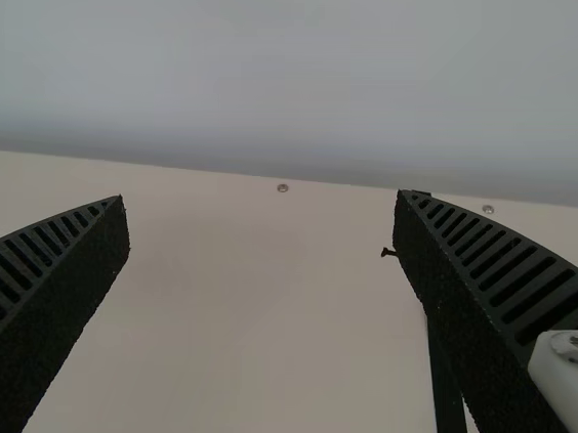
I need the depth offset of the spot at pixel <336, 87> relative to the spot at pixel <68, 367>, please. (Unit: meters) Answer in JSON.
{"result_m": 0.123}
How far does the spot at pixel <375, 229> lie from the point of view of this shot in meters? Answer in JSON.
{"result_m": 0.466}
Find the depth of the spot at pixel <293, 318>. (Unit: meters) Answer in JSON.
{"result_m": 0.391}
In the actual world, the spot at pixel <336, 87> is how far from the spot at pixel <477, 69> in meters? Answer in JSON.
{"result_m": 0.156}
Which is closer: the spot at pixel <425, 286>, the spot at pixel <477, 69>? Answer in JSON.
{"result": "spot at pixel <425, 286>"}
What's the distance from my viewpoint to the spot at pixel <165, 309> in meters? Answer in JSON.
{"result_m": 0.396}
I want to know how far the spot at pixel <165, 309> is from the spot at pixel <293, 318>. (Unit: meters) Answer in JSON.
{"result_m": 0.126}
